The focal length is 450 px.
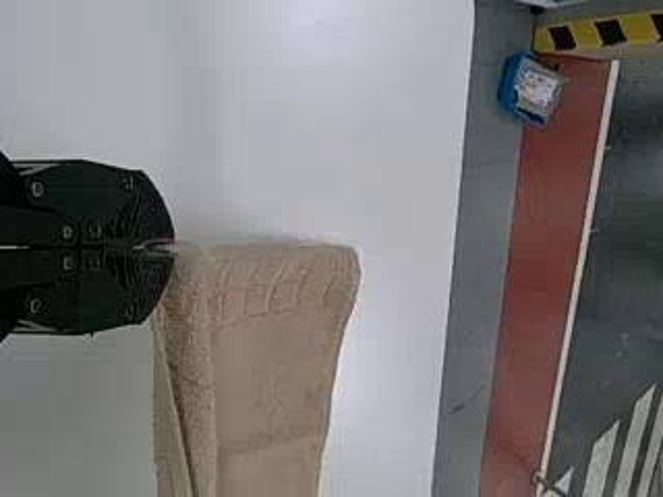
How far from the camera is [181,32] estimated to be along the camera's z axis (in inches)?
12.59

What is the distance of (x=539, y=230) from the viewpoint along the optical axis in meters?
2.42

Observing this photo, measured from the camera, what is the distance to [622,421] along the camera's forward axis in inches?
173.12

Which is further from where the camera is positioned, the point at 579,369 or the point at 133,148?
the point at 579,369

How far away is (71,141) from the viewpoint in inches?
11.63

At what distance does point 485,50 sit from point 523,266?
1138 mm

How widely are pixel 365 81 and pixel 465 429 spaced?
2389 millimetres

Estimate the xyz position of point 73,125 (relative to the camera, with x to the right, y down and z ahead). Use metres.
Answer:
(-0.172, -0.082, 0.293)

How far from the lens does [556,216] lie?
8.217 feet

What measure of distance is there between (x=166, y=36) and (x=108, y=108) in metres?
0.07

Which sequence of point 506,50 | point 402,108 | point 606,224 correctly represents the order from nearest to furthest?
1. point 402,108
2. point 506,50
3. point 606,224

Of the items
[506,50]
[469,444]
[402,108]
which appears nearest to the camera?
[402,108]

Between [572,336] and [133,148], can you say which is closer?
[133,148]

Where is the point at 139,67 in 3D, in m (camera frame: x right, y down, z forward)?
(-0.134, -0.127, 0.310)

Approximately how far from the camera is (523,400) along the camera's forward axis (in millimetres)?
2809

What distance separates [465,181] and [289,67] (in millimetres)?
1641

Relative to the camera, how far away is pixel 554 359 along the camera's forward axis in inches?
116.11

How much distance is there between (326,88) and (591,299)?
10.806 ft

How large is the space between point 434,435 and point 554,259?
2.27 metres

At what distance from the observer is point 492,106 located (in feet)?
6.25

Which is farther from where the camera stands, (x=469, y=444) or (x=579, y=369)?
(x=579, y=369)

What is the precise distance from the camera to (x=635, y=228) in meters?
3.36

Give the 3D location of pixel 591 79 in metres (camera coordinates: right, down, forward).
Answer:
(1.392, -0.906, 2.404)
